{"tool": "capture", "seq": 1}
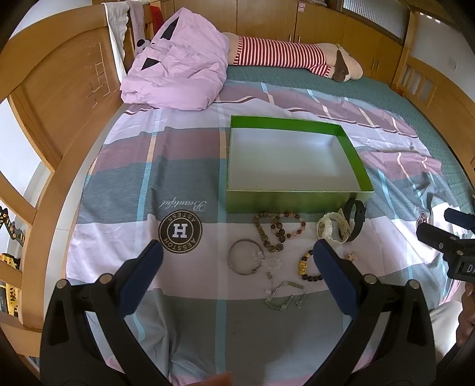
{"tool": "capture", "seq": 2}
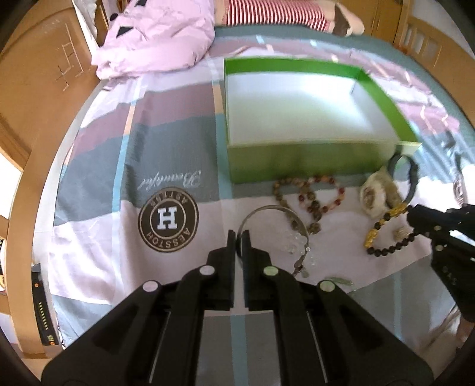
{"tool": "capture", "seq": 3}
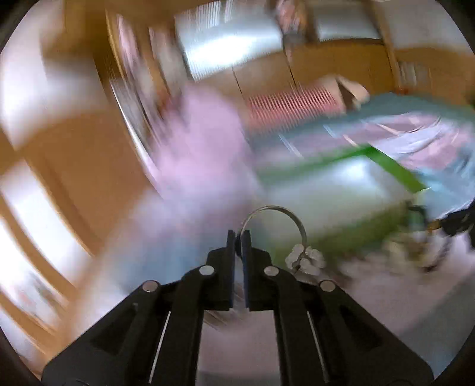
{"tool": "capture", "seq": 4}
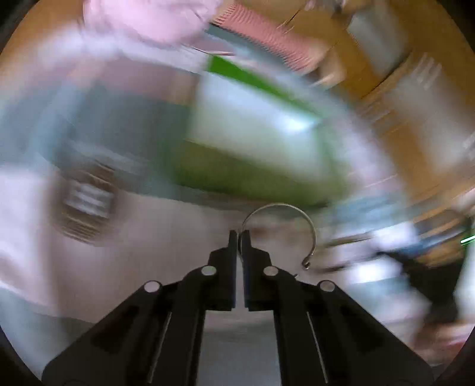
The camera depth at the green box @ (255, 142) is 29.5 cm.
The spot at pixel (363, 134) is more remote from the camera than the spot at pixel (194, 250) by 66.3 cm.
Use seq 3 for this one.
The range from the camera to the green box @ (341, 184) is 35.1 cm.
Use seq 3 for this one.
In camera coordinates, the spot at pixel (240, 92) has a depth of 111.3 cm.
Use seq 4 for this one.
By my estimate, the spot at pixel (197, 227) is 18.7 cm from the camera.
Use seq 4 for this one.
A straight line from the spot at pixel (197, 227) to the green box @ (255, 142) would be 17.4 cm long.
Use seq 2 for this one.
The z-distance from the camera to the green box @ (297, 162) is 18.7 cm.
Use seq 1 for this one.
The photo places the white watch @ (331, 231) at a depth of 26.8 cm.
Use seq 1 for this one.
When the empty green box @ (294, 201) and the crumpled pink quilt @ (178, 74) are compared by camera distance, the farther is the crumpled pink quilt.
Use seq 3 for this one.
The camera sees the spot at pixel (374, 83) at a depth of 99.3 cm.
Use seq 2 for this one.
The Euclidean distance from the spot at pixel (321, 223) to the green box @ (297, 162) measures 7.5 cm.
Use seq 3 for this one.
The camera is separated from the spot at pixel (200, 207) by 48.0 cm.
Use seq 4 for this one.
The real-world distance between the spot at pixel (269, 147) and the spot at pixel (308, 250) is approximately 18.4 cm.
